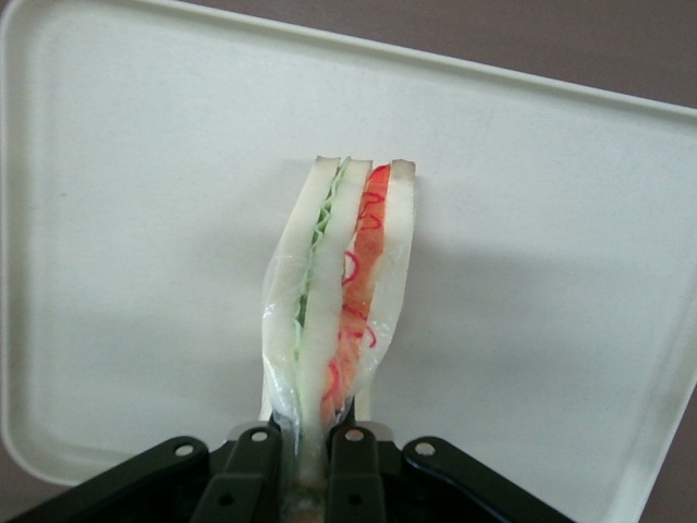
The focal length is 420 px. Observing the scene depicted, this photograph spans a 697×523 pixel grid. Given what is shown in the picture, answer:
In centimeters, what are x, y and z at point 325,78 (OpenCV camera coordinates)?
(-1.3, -9.1, 20.4)

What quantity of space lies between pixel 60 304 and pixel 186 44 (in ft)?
0.505

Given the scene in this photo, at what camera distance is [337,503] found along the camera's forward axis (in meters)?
0.084

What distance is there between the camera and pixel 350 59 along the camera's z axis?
0.662ft

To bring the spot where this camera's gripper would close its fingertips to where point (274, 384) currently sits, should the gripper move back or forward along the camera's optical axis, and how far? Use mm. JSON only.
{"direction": "back", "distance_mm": 35}

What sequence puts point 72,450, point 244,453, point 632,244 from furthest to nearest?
1. point 72,450
2. point 632,244
3. point 244,453

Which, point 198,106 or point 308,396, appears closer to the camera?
point 308,396

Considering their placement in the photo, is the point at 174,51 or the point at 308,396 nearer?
the point at 308,396

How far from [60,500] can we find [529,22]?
24.5 centimetres

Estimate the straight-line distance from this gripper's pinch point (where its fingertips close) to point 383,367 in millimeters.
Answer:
81

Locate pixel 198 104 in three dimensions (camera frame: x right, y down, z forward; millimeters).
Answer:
(-75, -80, 207)

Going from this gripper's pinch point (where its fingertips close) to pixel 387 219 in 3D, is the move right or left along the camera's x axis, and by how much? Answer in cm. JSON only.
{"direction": "right", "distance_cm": 2.5}

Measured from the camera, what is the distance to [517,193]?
21.6cm

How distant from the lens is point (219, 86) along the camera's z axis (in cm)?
20.5

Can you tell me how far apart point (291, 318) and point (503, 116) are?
0.150m

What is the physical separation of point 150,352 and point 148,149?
0.364ft

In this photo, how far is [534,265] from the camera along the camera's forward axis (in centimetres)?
22.5

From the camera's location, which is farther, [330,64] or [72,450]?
[72,450]

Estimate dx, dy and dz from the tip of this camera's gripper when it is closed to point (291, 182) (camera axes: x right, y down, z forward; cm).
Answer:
(-1.9, -9.6, 5.2)

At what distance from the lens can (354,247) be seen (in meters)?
0.146

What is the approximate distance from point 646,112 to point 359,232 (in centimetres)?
16.5

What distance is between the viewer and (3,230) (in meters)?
0.219

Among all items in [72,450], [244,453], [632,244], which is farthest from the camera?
[72,450]

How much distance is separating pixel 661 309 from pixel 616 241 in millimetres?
49

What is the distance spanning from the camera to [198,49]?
0.659 feet

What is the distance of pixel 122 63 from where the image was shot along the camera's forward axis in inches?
7.97

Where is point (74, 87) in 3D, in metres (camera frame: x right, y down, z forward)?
(-0.135, -0.088, 0.205)
